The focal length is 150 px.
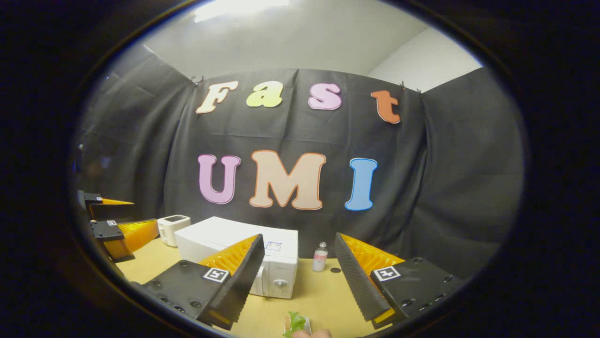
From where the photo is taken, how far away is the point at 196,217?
69.4cm

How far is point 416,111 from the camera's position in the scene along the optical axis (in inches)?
26.37

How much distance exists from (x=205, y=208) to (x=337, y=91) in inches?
42.88

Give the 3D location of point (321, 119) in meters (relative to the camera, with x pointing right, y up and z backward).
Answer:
(0.106, 0.315, -0.741)

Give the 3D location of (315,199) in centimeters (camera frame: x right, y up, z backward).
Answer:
(6.7, -14.5, -70.4)

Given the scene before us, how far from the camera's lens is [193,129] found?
0.739 m

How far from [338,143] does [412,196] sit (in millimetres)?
566

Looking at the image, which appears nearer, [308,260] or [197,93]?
[308,260]

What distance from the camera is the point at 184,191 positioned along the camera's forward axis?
0.700 metres

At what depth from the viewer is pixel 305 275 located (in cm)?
52.9

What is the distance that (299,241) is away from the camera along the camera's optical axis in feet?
2.277

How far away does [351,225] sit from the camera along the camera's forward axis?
0.701 meters

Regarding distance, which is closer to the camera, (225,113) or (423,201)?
(423,201)

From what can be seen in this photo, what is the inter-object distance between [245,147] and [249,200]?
0.314 m

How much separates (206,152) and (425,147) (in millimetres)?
1307

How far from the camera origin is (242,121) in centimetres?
74.7

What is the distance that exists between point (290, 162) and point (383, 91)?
800 mm

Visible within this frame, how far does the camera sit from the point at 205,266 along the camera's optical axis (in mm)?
63

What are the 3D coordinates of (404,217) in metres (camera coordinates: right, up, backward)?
(0.608, -0.298, -0.691)

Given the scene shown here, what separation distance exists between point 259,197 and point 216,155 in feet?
1.179
